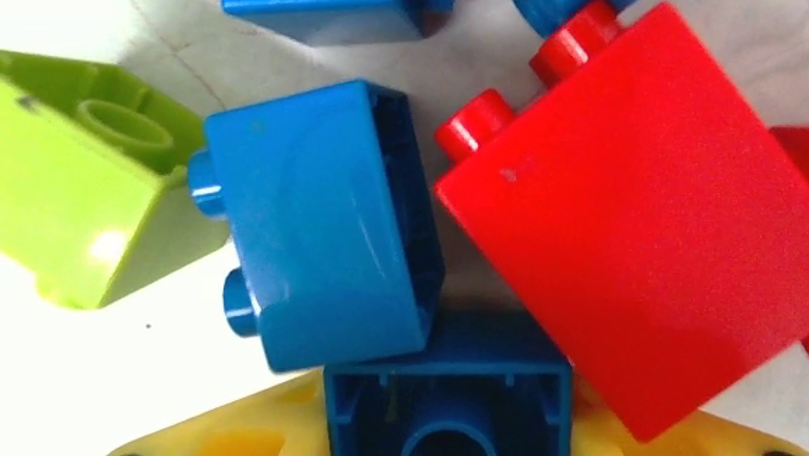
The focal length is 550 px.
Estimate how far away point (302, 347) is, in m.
0.064
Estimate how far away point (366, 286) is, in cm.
6.2
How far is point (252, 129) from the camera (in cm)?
6.1
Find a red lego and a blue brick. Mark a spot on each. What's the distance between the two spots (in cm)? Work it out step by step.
Red lego: pixel (644, 214), depth ≈ 5.9 cm
Blue brick: pixel (315, 179), depth ≈ 6.1 cm
Difference in the image plane ≈ 3.6 cm
Depth difference = 6.1 - 5.9 = 0.2 cm
Distance = √(difference in the image plane² + depth difference²) = √(3.6² + 0.2²) = 3.6 cm
